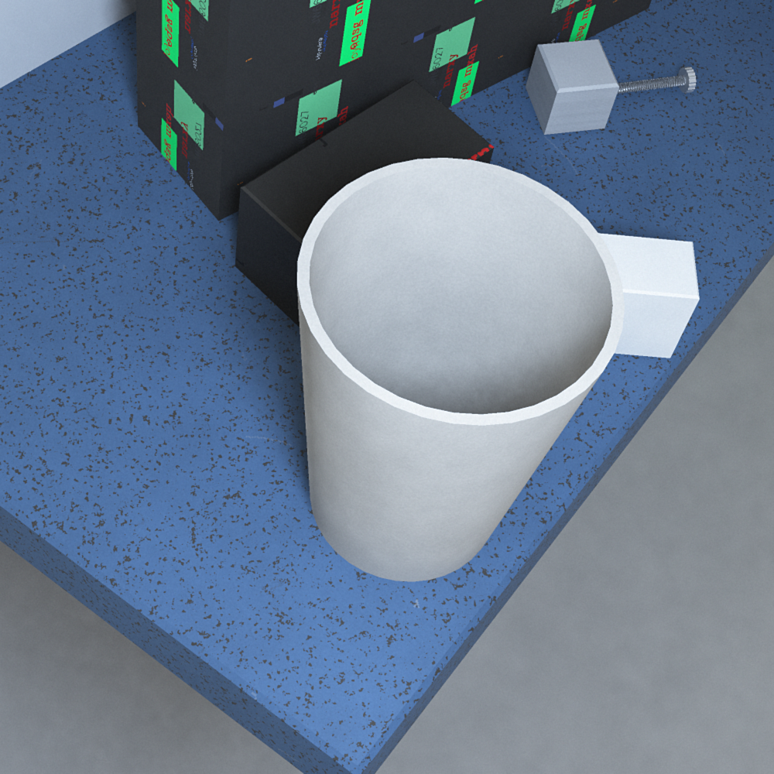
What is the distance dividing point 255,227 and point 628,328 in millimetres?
124

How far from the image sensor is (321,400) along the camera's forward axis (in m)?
0.39

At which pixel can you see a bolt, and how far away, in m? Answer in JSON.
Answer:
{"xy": [679, 80], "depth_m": 0.578}

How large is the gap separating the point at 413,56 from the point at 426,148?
1.74 inches

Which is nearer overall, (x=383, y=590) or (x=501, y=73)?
(x=383, y=590)

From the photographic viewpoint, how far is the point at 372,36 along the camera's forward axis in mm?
498

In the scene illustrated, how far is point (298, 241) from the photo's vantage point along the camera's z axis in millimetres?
470

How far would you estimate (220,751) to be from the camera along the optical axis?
3.754 feet

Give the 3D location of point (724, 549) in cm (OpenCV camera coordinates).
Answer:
(28.2, 13.5, 129.2)

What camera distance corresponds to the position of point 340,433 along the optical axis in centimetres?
39.1

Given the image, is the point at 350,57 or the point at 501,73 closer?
the point at 350,57

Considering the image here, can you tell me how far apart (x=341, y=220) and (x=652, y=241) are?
0.453ft

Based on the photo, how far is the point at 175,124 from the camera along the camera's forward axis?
0.51 m

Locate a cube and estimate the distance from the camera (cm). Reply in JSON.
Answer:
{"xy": [571, 87], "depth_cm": 54.4}

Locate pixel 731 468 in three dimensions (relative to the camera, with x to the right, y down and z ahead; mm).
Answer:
(298, 71, 1337)

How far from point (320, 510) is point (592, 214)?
0.16 m

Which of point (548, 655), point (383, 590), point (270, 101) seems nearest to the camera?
point (383, 590)

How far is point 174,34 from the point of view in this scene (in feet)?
1.57

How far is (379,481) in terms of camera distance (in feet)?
1.31
